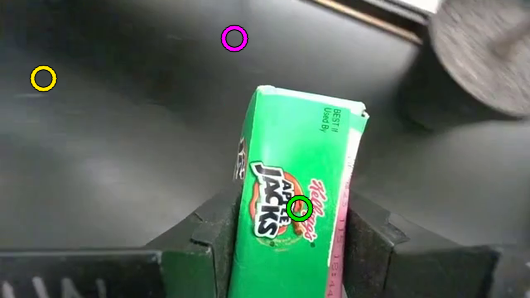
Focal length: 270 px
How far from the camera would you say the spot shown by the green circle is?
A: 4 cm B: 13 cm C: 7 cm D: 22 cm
C: 7 cm
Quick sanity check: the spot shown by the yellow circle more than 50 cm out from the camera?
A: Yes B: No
B: No
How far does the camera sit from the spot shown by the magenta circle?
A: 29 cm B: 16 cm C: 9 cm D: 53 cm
A: 29 cm
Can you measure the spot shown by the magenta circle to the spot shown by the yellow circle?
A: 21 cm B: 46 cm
A: 21 cm
